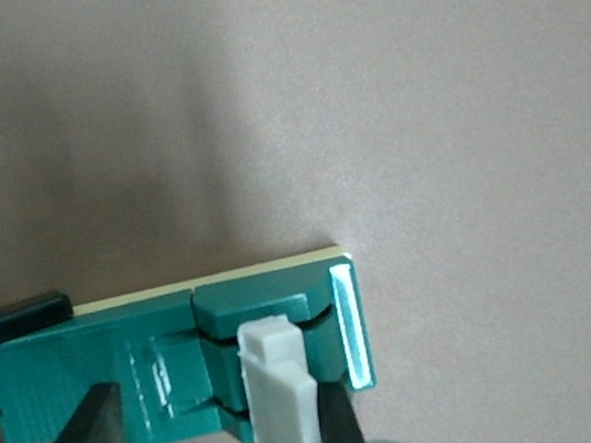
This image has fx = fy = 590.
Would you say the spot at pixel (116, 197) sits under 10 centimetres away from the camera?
no
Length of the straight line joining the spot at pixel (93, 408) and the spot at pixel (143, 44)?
approximately 12.4 centimetres
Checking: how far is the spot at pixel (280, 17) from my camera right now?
approximately 20.6 centimetres
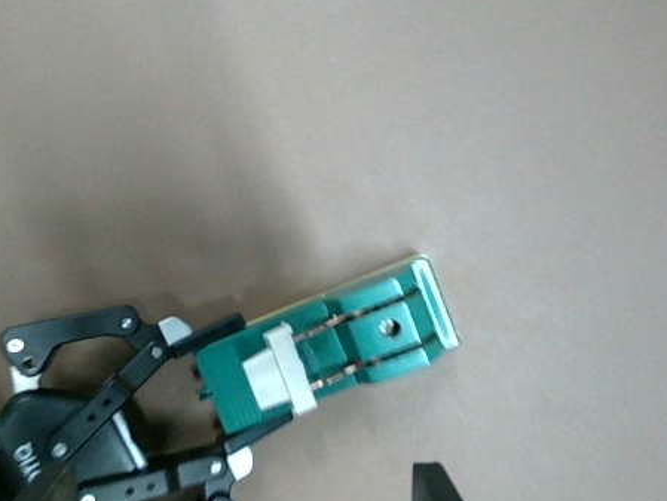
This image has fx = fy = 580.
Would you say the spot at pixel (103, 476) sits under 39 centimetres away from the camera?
yes
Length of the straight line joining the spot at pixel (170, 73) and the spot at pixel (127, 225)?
approximately 8.2 centimetres
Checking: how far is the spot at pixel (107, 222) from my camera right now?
approximately 29.7 centimetres
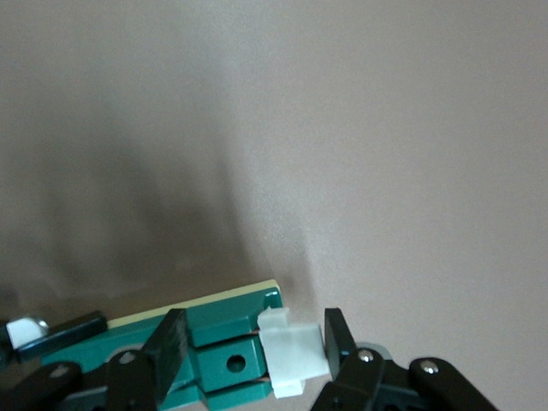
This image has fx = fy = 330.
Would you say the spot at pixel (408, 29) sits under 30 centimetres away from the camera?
yes
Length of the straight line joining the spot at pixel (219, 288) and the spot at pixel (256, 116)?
approximately 10.6 centimetres
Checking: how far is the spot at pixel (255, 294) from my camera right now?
approximately 18.3 centimetres
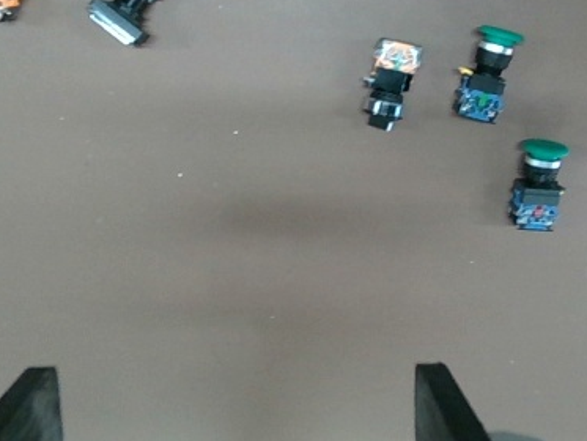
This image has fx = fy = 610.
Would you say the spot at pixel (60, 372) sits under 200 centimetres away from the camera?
yes
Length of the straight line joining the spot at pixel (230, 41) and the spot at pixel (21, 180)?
approximately 24.5 centimetres
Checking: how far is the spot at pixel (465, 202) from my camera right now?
approximately 57.8 centimetres
